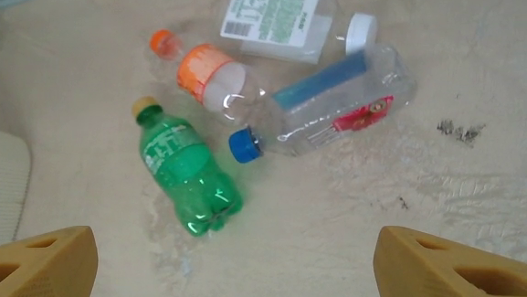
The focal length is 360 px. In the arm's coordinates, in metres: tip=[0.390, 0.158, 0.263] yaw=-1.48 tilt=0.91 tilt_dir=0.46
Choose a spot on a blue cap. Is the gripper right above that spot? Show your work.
Blue cap: pixel (246, 150)
Spot straight below the gripper: (358, 247)
Offset right in the picture ≈ -0.084 m
Offset up in the picture ≈ 0.083 m
Picture right, in the arm's axes = (cos(yaw), sin(yaw)) = (cos(-1.48), sin(-1.48)) = (0.091, -0.996)
Picture up, in the arm's axes = (-sin(yaw), cos(yaw)) = (0.996, 0.091)
Move = offset right * picture right + offset up * picture up = -0.084 * (0.091, -0.996) + 0.083 * (0.996, 0.091) = (0.075, 0.091) m
New position = tip + move = (0.390, 0.158) + (0.075, 0.091) = (0.465, 0.249) m
Length of the move = sqrt(0.075^2 + 0.091^2) = 0.118 m
Lined up (within 0.02 m)? 0.118 >= 0.02, so no
